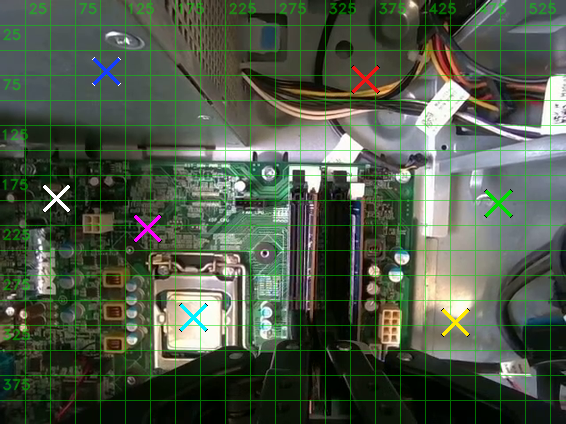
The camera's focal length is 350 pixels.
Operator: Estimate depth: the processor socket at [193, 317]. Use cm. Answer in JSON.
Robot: {"value_cm": 19.0}
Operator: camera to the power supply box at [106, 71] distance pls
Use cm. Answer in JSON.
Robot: {"value_cm": 7.6}
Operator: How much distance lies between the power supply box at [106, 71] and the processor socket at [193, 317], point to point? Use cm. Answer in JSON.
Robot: {"value_cm": 14.4}
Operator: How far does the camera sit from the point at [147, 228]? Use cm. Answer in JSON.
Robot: {"value_cm": 19.1}
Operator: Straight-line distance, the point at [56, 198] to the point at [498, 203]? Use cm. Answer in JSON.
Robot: {"value_cm": 25.3}
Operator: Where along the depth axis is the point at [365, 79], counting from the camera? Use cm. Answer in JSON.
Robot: {"value_cm": 19.4}
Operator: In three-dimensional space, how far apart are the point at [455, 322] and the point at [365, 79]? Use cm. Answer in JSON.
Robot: {"value_cm": 15.4}
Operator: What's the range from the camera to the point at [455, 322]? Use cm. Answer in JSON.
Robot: {"value_cm": 21.1}
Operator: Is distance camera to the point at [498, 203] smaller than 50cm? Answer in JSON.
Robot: {"value": true}
